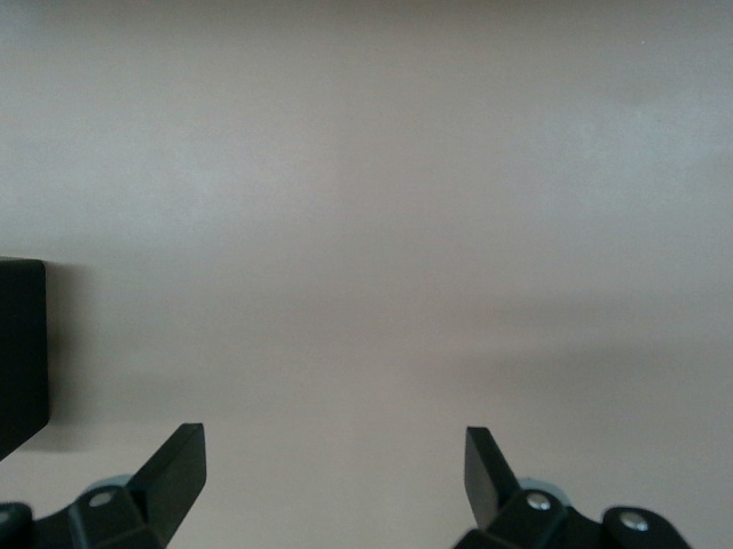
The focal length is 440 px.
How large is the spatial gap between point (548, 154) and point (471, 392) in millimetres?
310

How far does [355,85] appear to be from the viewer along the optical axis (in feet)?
1.742

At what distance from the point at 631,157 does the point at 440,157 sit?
9.09 inches

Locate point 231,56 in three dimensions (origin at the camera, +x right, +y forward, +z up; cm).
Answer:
(-16.6, 53.1, 26.6)

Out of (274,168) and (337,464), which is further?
(337,464)

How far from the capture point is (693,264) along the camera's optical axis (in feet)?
1.781

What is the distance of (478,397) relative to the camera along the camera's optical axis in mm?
566

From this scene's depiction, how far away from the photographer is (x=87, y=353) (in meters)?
0.571

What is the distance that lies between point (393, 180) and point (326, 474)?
0.390 metres

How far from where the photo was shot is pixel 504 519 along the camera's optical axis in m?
0.103

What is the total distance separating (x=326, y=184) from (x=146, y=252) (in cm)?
24.5

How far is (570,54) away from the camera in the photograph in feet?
1.710

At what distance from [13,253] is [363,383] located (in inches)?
18.80

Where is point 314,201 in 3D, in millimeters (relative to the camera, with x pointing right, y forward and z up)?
(-68, 546, 92)

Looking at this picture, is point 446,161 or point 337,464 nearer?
point 446,161

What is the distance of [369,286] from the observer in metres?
0.556

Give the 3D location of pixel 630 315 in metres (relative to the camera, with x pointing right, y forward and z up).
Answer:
(0.327, 0.551, -0.049)

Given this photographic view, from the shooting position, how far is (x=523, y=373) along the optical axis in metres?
0.562

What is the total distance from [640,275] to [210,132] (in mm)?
560

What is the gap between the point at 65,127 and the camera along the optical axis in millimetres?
543
